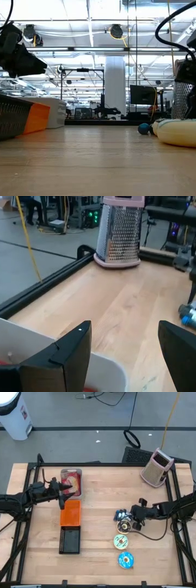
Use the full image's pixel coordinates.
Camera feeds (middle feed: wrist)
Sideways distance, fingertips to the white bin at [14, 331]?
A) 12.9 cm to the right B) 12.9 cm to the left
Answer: B
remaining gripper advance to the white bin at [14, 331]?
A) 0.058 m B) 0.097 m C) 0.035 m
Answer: B
